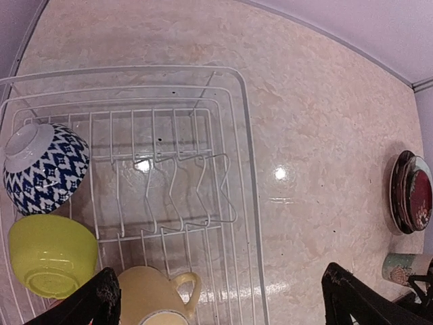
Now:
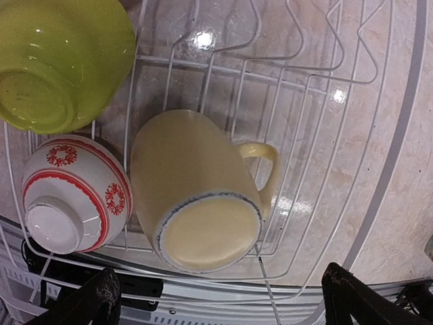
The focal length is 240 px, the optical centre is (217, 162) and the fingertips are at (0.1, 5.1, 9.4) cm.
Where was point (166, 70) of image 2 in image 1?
[117, 243]
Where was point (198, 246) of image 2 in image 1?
out of view
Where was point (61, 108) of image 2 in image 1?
[70, 285]
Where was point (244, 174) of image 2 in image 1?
[175, 298]
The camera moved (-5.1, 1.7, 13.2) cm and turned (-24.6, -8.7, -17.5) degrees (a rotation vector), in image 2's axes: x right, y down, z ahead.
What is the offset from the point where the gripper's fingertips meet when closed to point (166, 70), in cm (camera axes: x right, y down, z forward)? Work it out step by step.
Same point in image 1: (117, 243)
Lens distortion: too large to triangulate
Depth ≈ 19.8 cm
Right of the camera ≈ -4.5 cm
Down from the camera ≈ -8.2 cm
Offset = (right, down, depth) - fingertips = (-4.5, -8.2, 19.8) - (0.1, 5.1, 9.4) = (-4.6, -13.3, 10.4) cm
Would closing now pinch that exact spot? no
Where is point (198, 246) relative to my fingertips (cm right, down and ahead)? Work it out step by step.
Same point in image 1: out of view, so can't triangulate
Depth ≈ 11.4 cm
Right of the camera = (x - centre x) * depth / focal length = (198 - 217) * 11.4 / 240 = -0.9 cm
Down from the camera = (y - centre y) * depth / focal length = (246 - 162) * 11.4 / 240 = 4.0 cm
Offset = (right, down, depth) - fingertips = (-0.9, 4.0, 11.4) - (0.1, 5.1, 9.4) = (-1.0, -1.1, 2.0) cm
Would closing now pinch that exact spot? no
